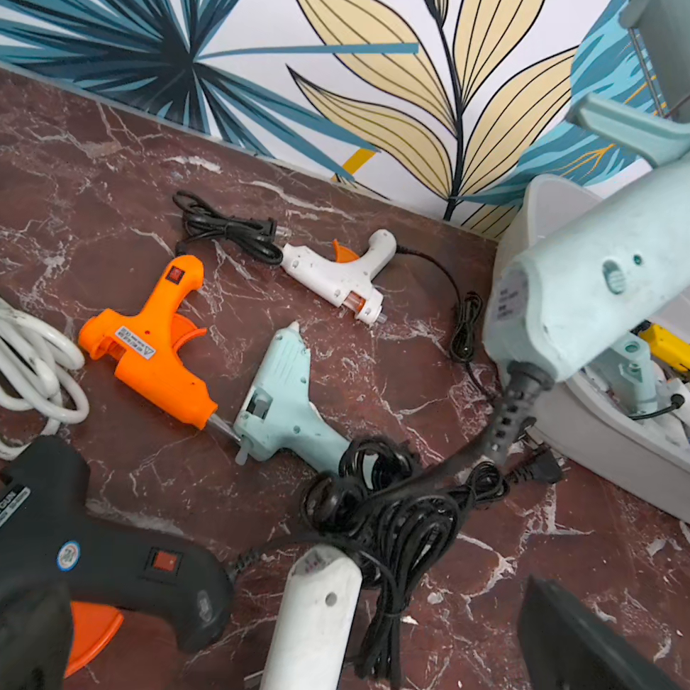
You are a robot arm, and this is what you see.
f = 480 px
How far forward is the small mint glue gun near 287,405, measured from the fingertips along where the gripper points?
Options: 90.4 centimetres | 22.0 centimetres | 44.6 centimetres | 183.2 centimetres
22.0 centimetres
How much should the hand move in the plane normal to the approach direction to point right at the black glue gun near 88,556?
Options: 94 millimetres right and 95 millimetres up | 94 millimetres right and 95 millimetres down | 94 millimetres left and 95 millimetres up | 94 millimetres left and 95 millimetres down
94 millimetres left and 95 millimetres down
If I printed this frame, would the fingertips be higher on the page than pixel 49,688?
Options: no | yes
yes
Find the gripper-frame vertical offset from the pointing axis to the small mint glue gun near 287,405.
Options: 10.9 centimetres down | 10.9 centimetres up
10.9 centimetres down
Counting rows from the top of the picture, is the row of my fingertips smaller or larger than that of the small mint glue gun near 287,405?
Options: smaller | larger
larger
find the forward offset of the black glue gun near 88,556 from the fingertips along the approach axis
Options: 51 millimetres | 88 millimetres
88 millimetres
